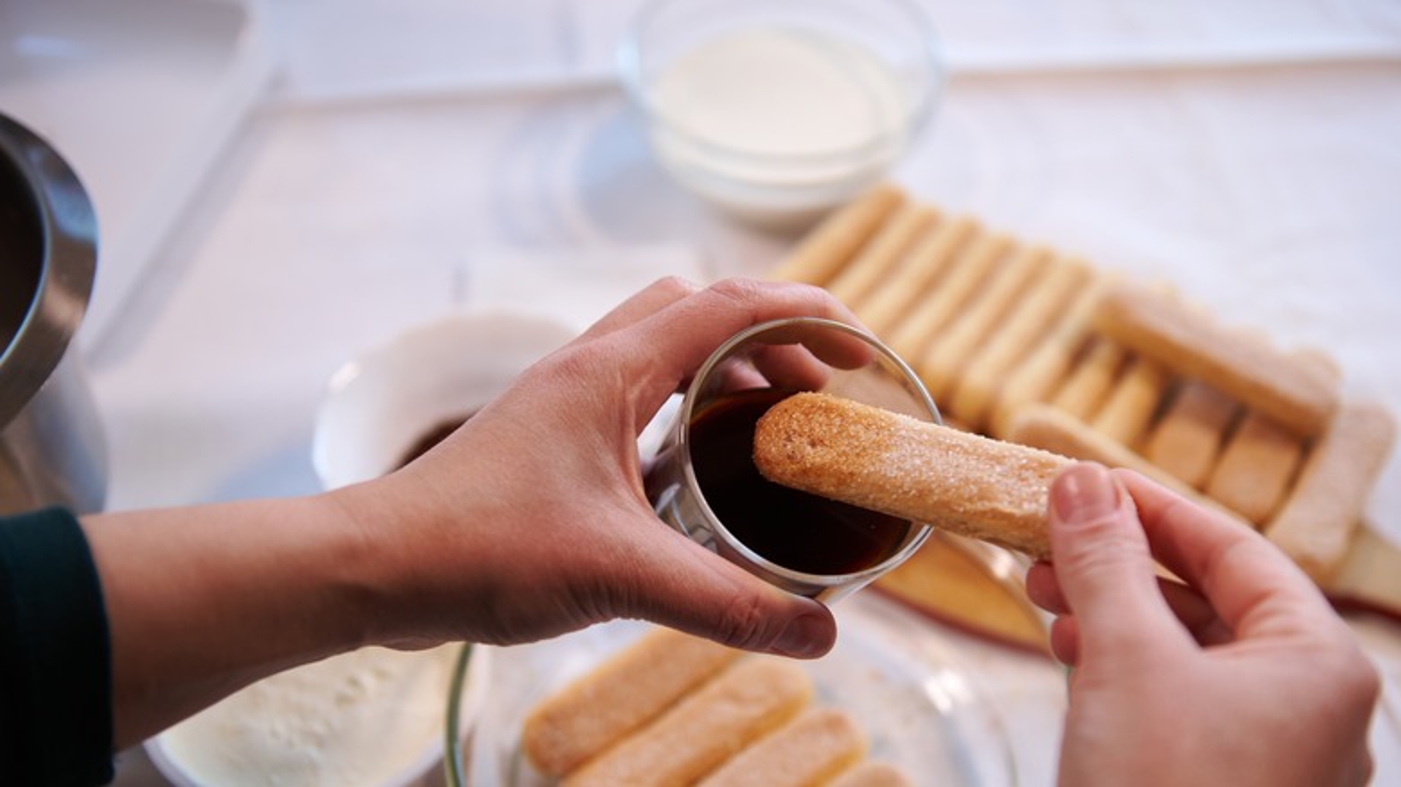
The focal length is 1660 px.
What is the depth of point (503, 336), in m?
0.620
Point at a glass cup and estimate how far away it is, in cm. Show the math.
Position in the image: (757, 505)
Edges: (778, 584), (789, 318)
Apparent size = sqrt((789 - 778)**2 + (584 - 318)**2) = 266 px
Physical size ~ 7.4 cm
Distance = focal length * physical size / apparent size = 1660 * 7.4 / 266 = 46.2 cm
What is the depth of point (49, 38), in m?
0.731
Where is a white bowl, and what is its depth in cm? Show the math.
Position in the image: (421, 389)
Edges: (311, 453), (550, 320)
Apparent size = sqrt((550 - 311)**2 + (453 - 320)**2) = 274 px
Physical size ~ 10.1 cm
Distance = focal length * physical size / apparent size = 1660 * 10.1 / 274 = 61.2 cm
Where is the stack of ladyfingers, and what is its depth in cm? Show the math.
Position in the image: (1109, 369)
Edges: (812, 234), (1367, 493)
Apparent size = sqrt((1367 - 812)**2 + (493 - 234)**2) = 612 px
Physical size ~ 23.5 cm
Distance = focal length * physical size / apparent size = 1660 * 23.5 / 612 = 63.7 cm
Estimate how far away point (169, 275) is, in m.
0.696
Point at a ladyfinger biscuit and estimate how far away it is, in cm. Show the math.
Position in the image: (909, 469)
Edges: (755, 426), (1042, 505)
Apparent size = sqrt((1042 - 755)**2 + (505 - 426)**2) = 298 px
Physical size ~ 8.1 cm
Distance = focal length * physical size / apparent size = 1660 * 8.1 / 298 = 45.1 cm
